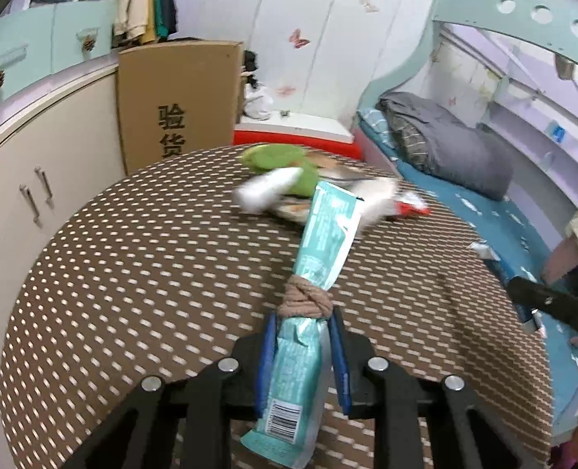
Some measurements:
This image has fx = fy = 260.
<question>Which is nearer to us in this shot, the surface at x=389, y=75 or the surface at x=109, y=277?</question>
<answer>surface at x=109, y=277</answer>
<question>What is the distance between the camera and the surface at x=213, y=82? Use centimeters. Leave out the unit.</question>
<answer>73.8</answer>
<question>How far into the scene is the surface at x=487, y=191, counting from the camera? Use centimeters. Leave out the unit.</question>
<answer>121.0</answer>
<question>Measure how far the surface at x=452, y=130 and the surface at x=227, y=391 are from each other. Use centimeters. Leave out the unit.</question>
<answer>155.9</answer>
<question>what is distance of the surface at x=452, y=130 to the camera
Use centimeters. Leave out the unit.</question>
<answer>113.5</answer>
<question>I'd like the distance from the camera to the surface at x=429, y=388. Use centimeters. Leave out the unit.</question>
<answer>6.4</answer>
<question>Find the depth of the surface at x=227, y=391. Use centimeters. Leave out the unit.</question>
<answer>6.6</answer>
